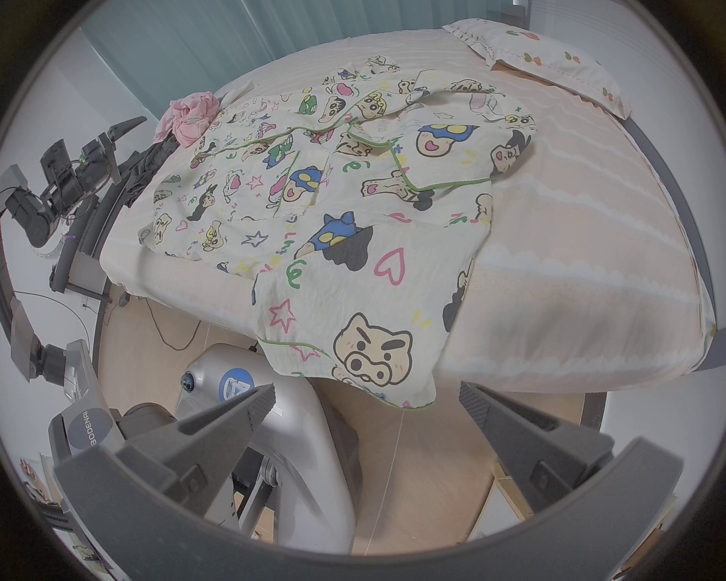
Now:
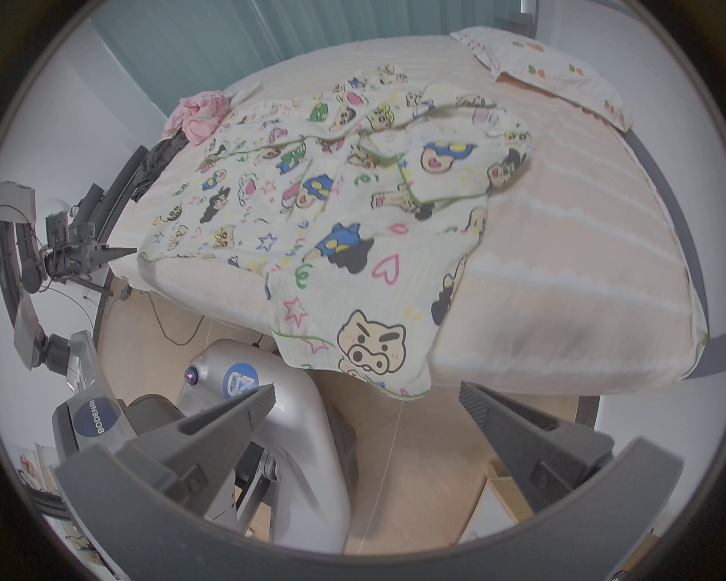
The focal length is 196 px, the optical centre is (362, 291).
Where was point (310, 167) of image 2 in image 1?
[297, 159]
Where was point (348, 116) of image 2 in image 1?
[338, 107]
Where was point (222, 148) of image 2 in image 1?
[213, 145]
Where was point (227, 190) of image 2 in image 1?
[214, 187]
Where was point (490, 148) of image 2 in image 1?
[492, 129]
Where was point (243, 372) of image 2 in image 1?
[239, 377]
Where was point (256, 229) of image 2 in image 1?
[244, 228]
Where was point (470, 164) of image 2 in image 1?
[471, 146]
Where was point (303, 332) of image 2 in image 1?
[291, 339]
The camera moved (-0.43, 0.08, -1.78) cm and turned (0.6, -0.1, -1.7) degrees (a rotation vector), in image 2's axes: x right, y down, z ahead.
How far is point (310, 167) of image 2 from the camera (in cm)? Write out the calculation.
Match in image 1: (297, 159)
Lens distortion: too large to triangulate
Depth by eye ~ 20.7 cm
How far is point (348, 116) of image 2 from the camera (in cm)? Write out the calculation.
Match in image 1: (338, 107)
Lens distortion: too large to triangulate
Depth by eye ~ 23.2 cm
